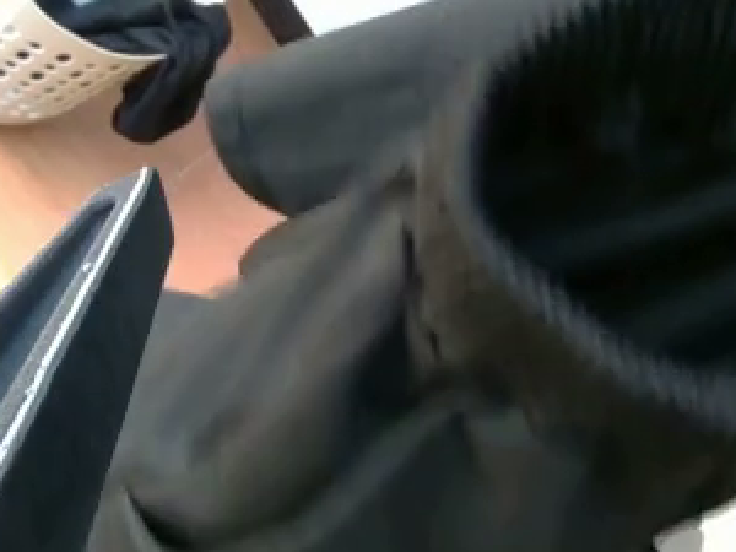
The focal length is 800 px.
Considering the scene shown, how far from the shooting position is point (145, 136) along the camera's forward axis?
44.72 inches

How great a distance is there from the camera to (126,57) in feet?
3.123

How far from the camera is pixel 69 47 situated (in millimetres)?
915

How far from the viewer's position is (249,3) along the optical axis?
62.80 inches

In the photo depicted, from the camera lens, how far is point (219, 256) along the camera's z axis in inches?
53.53
